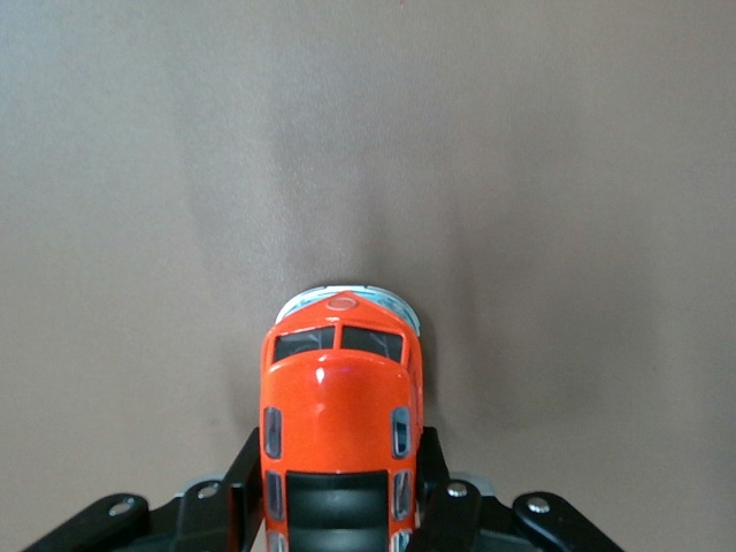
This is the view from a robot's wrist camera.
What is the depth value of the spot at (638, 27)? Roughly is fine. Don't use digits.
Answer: One hundred forty-seven millimetres.
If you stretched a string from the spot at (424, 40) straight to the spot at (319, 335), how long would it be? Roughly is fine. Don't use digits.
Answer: One hundred four millimetres.
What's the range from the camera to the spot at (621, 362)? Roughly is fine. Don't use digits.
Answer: One hundred sixty-one millimetres.
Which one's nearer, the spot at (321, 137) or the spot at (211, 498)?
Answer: The spot at (211, 498).
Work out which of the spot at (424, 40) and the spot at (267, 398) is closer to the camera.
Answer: The spot at (267, 398).
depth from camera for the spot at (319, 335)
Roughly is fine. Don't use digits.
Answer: One hundred twenty-six millimetres.
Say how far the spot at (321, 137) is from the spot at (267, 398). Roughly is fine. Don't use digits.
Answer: Eighty-nine millimetres.
